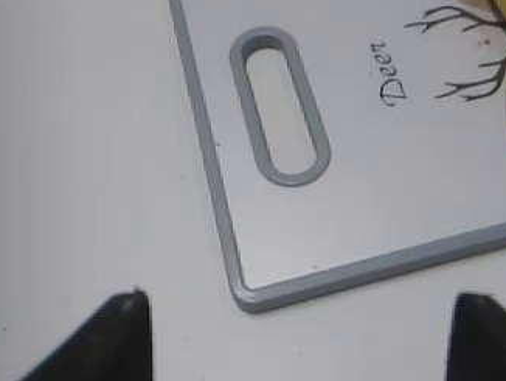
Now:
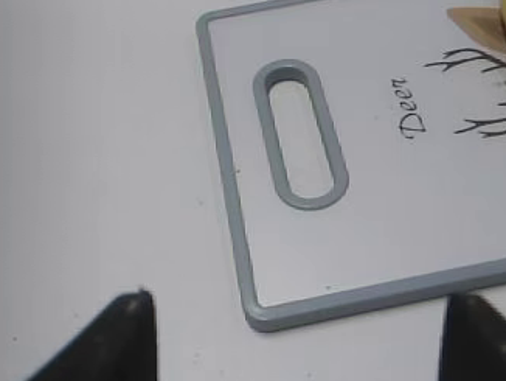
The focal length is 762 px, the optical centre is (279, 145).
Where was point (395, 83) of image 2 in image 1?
[374, 47]
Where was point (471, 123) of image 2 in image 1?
[451, 87]
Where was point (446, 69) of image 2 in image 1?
[425, 29]
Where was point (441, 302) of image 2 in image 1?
[427, 273]
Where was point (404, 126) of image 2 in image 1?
[385, 93]
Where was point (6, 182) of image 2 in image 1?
out of view
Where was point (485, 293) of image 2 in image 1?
[470, 261]
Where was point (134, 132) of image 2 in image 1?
[110, 111]
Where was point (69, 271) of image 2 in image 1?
[54, 260]
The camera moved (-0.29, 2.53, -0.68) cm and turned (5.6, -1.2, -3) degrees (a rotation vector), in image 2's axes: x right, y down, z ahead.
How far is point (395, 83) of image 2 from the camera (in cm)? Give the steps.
Match in image 1: (374, 47)
Lens distortion: small
Without the rotation = (374, 47) rotated by (-5.6, 1.2, 3) degrees = (393, 127)
Disparity in y = 127 - 83 = 44 px
Pixels from centre = 127 - 145 = -18 px
Depth = (focal length · move down - pixels from centre · move ahead) / disparity = (762 · 2.53 - (-18) · (-0.68)) / 44 = (1927.86 - 12.24) / 44 = 1915.62 / 44 = 43.5 cm
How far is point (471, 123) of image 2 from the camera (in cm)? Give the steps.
Match in image 1: (451, 87)
Lens distortion: small
Without the rotation = (451, 87) rotated by (-5.6, 1.2, 3) degrees = (468, 171)
Disparity in y = 171 - 123 = 48 px
Pixels from centre = 171 - 145 = 26 px
Depth = (focal length · move down - pixels from centre · move ahead) / disparity = (762 · 2.53 - 26 · (-0.68)) / 48 = (1927.86 - (-17.68)) / 48 = 1945.54 / 48 = 40.5 cm
